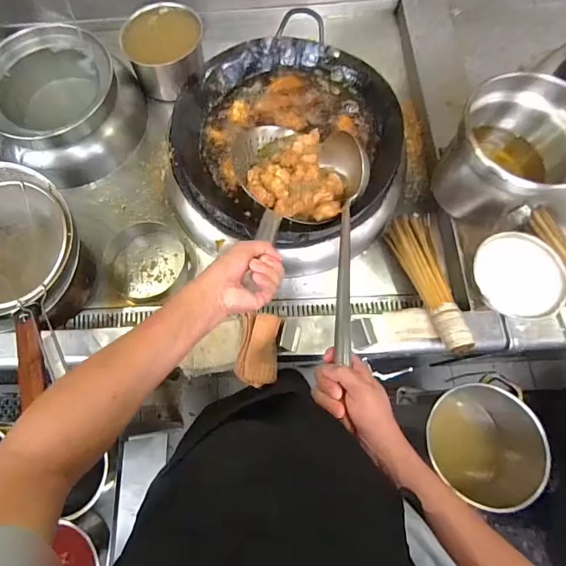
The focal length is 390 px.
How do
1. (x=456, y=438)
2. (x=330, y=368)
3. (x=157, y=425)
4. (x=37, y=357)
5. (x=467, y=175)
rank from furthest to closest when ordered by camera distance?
(x=157, y=425) > (x=456, y=438) > (x=467, y=175) > (x=37, y=357) > (x=330, y=368)

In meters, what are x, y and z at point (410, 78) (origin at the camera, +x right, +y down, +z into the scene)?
(0.311, -0.520, 1.031)

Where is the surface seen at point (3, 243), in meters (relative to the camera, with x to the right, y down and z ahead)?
(-0.539, -0.077, 0.683)

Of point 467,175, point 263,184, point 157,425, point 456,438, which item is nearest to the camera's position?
point 263,184

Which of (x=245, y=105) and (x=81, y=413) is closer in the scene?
(x=81, y=413)

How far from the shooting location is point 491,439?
102.7 cm

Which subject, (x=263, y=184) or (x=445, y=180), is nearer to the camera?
(x=263, y=184)

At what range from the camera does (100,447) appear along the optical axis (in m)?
0.358

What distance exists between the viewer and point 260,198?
69.6 centimetres

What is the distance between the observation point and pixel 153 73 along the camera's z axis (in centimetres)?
91.1

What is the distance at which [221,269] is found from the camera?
468 millimetres

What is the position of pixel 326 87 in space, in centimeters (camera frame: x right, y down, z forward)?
(8.2, -40.6, 82.0)

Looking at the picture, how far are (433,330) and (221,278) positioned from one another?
49.7cm

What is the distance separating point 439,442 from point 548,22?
3.797 feet

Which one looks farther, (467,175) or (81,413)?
(467,175)

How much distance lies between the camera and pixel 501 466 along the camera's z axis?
1.004 metres

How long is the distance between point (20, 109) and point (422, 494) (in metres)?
1.046

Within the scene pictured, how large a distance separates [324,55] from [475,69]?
0.441m

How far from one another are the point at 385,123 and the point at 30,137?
2.442 feet

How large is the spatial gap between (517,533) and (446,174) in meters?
1.207

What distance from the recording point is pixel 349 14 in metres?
1.070

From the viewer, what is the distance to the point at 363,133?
78.6 cm

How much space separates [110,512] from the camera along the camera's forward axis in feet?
2.218
